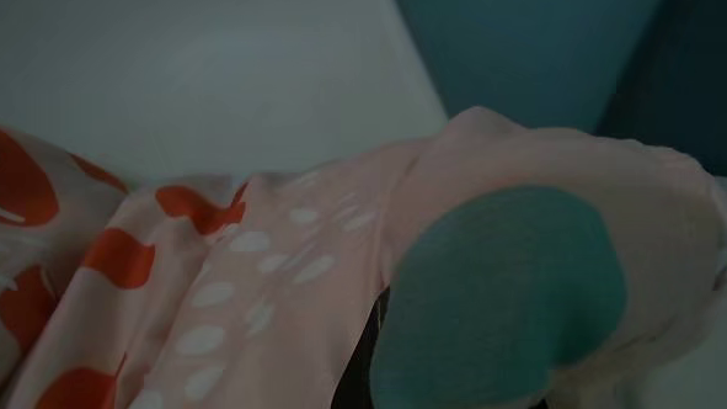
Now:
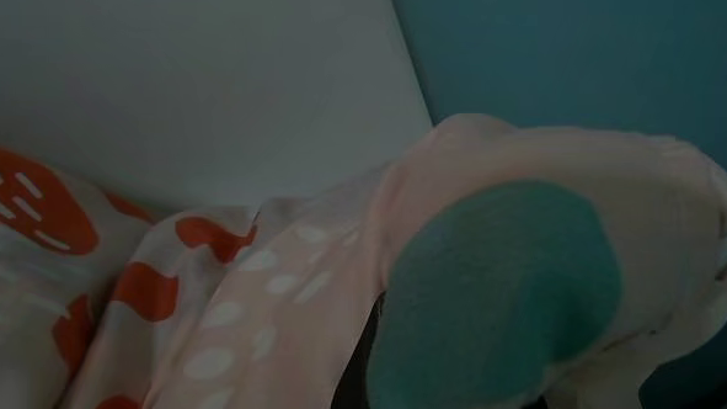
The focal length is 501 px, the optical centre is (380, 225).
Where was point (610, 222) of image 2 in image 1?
on the gripper
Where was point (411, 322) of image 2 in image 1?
on the gripper
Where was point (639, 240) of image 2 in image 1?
on the gripper
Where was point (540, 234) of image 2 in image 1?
on the gripper
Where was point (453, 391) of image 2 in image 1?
on the gripper
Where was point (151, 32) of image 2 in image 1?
out of view
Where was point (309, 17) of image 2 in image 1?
out of view
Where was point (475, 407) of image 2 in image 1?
on the gripper
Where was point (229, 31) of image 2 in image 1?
out of view
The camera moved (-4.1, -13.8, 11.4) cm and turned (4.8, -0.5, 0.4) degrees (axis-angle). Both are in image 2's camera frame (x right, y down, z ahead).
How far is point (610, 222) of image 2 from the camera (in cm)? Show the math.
Match in image 1: it moves with the camera, so can't triangulate
Depth ≈ 6.7 cm
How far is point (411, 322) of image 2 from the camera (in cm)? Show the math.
Match in image 1: it moves with the camera, so can't triangulate
Depth ≈ 6.1 cm
